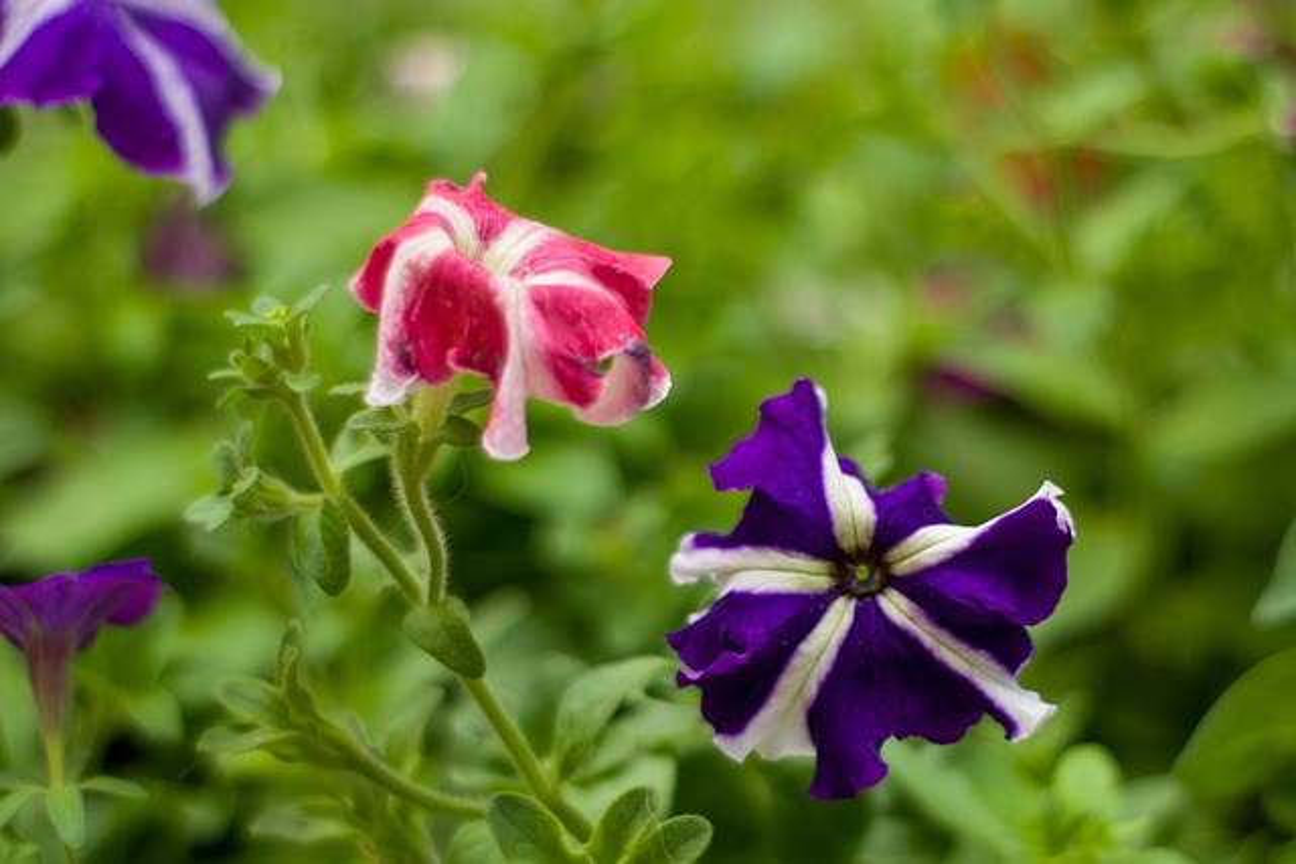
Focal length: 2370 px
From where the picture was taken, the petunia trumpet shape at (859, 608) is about 39 centimetres away.
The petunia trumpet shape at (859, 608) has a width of 6 centimetres.
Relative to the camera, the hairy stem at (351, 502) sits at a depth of 39 centimetres.
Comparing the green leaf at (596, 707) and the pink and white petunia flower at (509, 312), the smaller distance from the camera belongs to the pink and white petunia flower.
